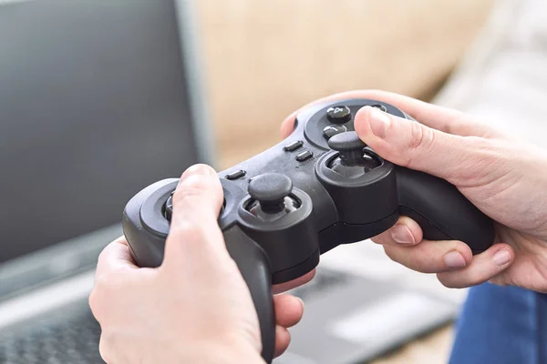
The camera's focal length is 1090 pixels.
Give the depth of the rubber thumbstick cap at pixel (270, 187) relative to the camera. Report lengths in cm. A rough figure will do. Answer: 45 cm.
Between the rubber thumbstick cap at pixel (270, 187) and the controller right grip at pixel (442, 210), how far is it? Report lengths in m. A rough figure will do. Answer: 0.09 m.
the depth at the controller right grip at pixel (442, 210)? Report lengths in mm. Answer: 495 mm.
